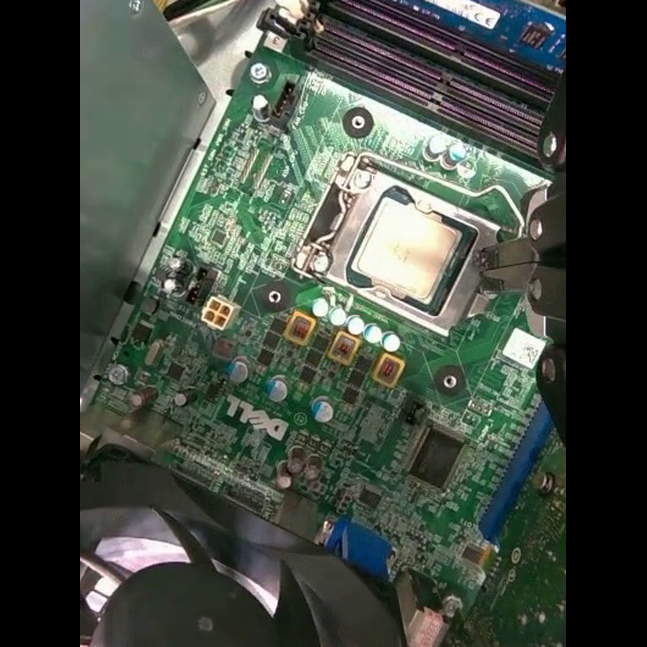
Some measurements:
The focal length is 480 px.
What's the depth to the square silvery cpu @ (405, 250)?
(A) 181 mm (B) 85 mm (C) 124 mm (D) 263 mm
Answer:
(A)
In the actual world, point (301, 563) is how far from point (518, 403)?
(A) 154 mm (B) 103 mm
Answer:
(B)
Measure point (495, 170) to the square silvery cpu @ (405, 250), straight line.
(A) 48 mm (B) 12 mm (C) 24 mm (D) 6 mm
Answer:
(A)
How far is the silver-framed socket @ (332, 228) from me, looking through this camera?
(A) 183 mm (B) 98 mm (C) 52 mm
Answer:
(A)
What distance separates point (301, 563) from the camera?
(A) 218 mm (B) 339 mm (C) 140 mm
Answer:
(C)
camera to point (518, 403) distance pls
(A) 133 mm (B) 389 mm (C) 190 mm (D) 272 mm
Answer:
(C)
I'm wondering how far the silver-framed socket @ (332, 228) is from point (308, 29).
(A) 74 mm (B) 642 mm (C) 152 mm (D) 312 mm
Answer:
(A)
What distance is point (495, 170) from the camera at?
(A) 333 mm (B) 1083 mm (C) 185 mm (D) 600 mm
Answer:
(C)
